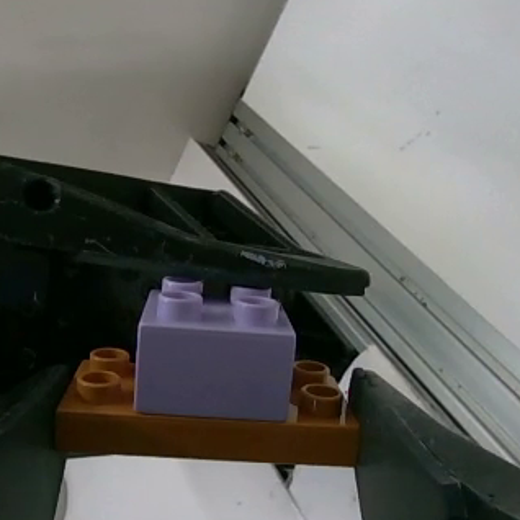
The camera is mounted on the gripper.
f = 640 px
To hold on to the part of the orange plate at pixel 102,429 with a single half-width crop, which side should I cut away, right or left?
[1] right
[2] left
[1] right
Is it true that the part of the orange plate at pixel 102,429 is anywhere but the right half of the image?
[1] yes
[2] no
[1] yes
